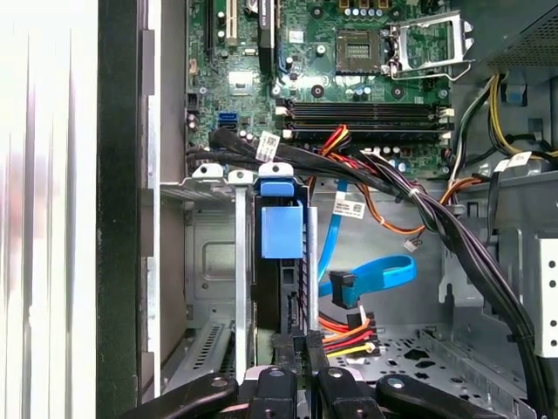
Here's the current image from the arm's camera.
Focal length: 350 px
further back: the spot at <289, 352> or the spot at <66, 14>: the spot at <66, 14>
further back: the spot at <469, 349> or the spot at <180, 406>: the spot at <469, 349>
further back: the spot at <132, 340> or the spot at <260, 268>: the spot at <260, 268>
the spot at <283, 308> camera distance: 178 millimeters
